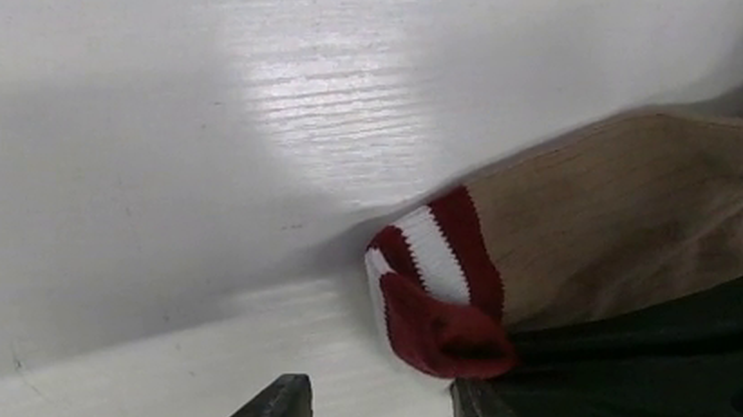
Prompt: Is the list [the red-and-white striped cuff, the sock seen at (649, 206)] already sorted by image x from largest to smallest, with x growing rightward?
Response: no

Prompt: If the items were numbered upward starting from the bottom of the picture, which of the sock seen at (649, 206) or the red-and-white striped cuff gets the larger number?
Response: the sock

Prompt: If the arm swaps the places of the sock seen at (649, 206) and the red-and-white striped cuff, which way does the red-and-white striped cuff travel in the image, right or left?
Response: right

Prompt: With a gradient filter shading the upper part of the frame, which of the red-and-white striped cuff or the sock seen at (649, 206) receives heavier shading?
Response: the sock

